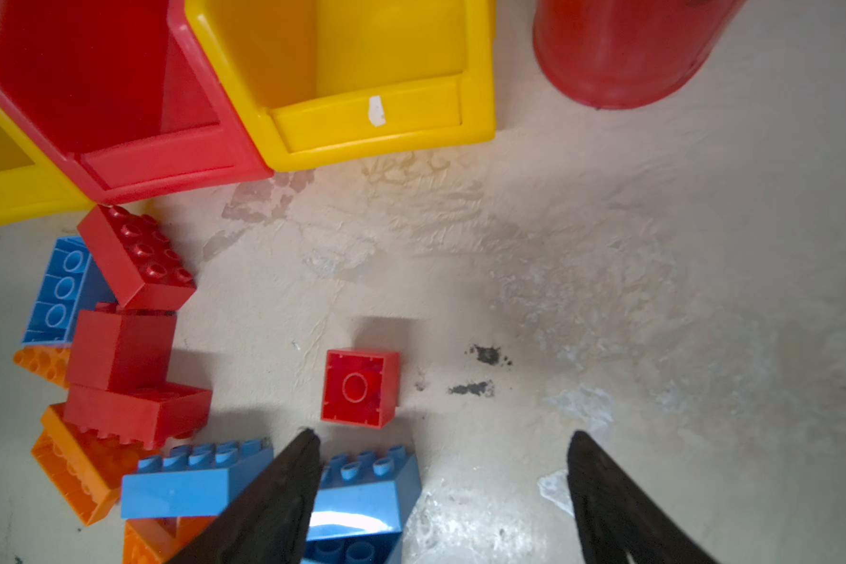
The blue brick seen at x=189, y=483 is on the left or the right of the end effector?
left
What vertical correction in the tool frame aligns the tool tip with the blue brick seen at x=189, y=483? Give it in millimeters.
down: 70 mm
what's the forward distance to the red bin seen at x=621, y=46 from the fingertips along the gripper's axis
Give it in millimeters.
101 mm
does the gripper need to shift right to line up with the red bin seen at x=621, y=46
yes
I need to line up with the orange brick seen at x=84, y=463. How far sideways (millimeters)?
left: 192 mm
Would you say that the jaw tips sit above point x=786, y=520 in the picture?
yes
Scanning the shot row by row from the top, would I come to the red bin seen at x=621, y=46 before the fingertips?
yes
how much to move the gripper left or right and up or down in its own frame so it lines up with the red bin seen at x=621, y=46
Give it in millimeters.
right: 78 mm / up: 107 mm
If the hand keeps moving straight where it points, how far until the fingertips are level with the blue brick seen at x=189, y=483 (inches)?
1.5 in
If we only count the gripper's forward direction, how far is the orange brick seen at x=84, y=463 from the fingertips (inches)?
2.1 in
